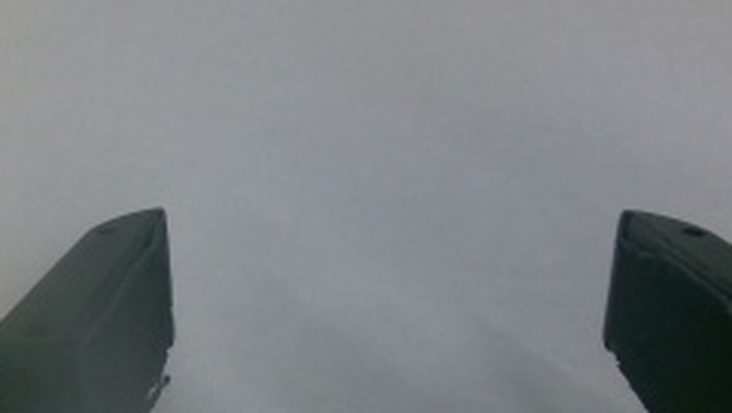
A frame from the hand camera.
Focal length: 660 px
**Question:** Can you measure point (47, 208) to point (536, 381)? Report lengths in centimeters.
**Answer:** 10.9 centimeters

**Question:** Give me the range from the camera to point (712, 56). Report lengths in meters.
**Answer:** 0.173 meters

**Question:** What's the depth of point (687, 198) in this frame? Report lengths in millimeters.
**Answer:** 149 millimeters

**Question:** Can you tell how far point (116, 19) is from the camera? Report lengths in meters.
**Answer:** 0.174 meters

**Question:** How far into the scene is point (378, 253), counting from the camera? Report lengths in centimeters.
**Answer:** 13.9 centimeters

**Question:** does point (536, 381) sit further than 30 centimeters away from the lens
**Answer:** nope

